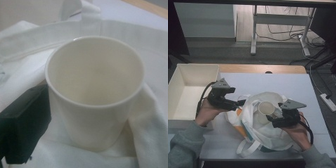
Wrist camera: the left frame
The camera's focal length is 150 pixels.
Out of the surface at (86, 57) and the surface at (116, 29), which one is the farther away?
The surface at (116, 29).
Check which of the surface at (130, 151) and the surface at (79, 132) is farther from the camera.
The surface at (130, 151).
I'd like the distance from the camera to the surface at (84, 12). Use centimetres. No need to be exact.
18 centimetres.
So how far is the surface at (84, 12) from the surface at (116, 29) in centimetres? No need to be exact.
4 centimetres.
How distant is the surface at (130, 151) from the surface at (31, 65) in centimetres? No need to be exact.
14 centimetres.
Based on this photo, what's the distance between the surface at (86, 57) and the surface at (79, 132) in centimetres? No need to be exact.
7 centimetres.
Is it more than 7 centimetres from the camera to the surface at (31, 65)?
Yes.
